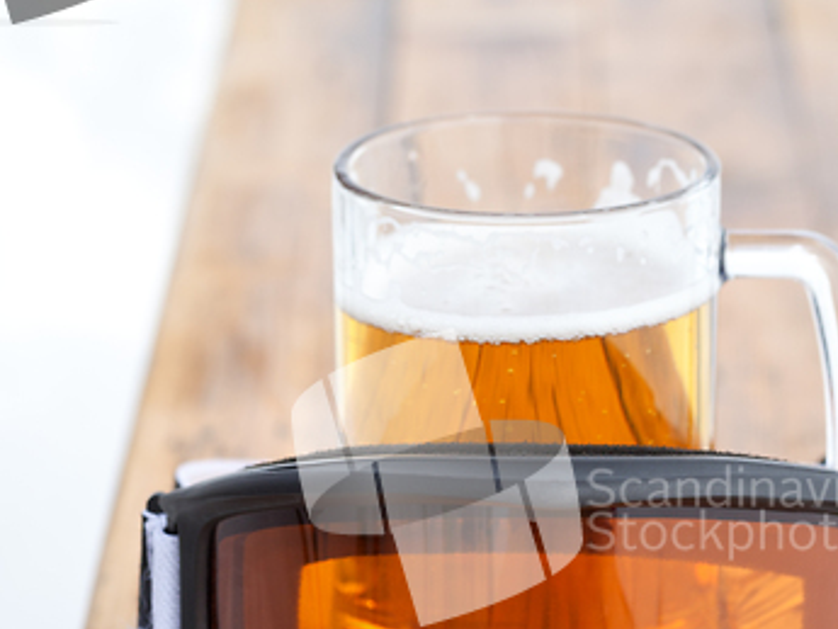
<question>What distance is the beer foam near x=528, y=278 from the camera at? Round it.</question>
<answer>Approx. 51 cm.</answer>
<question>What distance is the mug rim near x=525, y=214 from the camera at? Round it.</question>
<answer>Approx. 50 cm.</answer>
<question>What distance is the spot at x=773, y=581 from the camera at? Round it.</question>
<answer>Approx. 50 cm.</answer>
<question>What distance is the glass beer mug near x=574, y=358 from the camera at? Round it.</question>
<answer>Approx. 51 cm.</answer>
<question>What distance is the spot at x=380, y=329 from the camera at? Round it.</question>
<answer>Approx. 52 cm.</answer>
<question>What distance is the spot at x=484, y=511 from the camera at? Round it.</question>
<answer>Approx. 48 cm.</answer>
